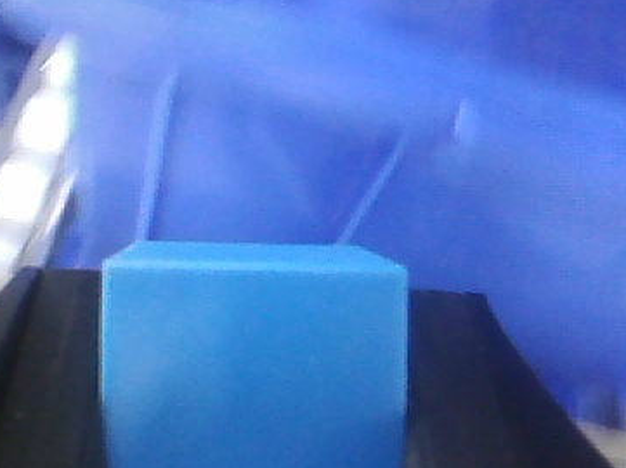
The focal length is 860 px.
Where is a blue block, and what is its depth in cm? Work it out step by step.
Position in the image: (255, 357)
Edge pixels: (104, 408), (402, 410)
Span in pixels = sqrt((402 - 104)**2 + (410 - 408)**2) = 298 px
Physical span ~ 3.3 cm
Distance from the camera = focal length * physical span / span in pixels = 860 * 3.3 / 298 = 9.5 cm
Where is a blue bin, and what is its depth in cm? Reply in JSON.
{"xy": [474, 32], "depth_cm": 46.4}
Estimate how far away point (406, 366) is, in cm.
9.8
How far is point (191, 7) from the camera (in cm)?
20.6
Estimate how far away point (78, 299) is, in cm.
11.2
